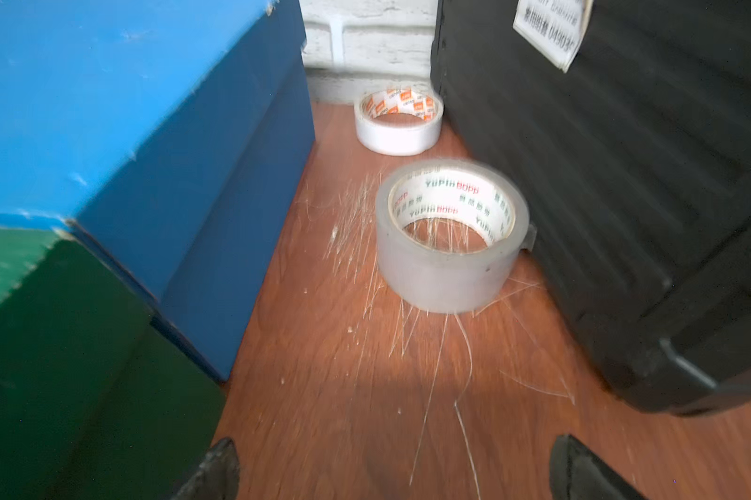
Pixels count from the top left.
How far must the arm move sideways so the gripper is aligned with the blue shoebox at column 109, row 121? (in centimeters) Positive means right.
-10.4
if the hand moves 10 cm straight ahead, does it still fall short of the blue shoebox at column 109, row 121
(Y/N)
N
